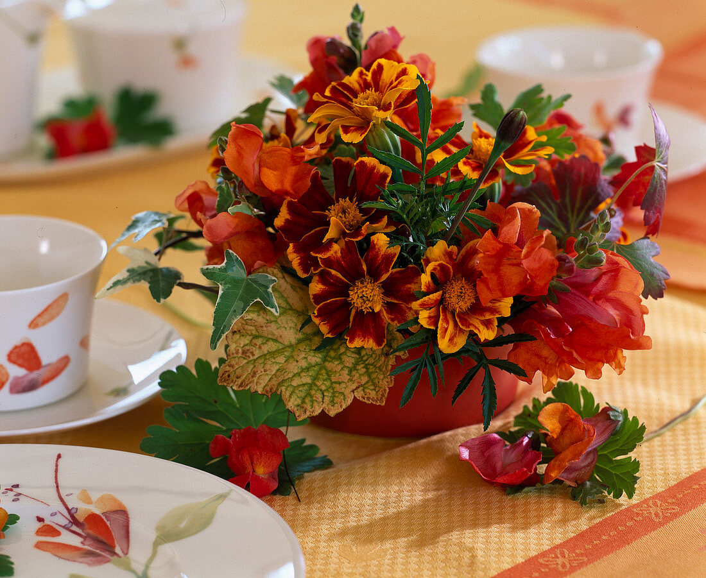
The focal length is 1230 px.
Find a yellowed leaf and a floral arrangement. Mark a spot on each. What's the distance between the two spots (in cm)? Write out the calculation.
Yellowed leaf: pixel (298, 360), depth ≈ 46.3 cm
Floral arrangement: pixel (401, 251), depth ≈ 46.3 cm
Offset across the image ≈ 5.7 cm
Depth offset = 46.3 - 46.3 = 0.0 cm
Distance = √(offset across the image² + depth offset²) = √(5.7² + 0.0²) = 5.7 cm
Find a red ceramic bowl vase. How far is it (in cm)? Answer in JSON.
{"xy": [424, 405], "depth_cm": 50.2}
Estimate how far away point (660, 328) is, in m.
0.608
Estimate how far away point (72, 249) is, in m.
0.538
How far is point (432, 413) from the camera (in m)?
0.506
